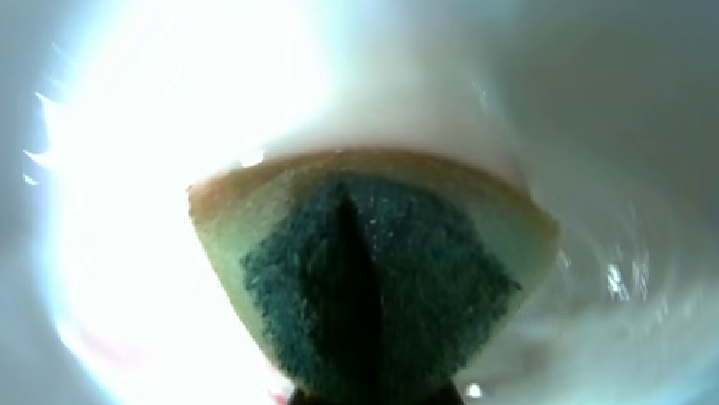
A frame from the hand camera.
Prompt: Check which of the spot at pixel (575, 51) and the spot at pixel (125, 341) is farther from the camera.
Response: spot at pixel (125, 341)

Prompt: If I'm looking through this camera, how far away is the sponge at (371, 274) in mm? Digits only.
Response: 78

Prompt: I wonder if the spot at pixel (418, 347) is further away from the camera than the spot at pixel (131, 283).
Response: Nope.

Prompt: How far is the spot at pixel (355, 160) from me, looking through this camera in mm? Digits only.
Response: 84

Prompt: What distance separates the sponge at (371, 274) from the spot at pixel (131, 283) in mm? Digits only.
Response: 51

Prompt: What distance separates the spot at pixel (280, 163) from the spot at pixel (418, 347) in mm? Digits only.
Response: 39

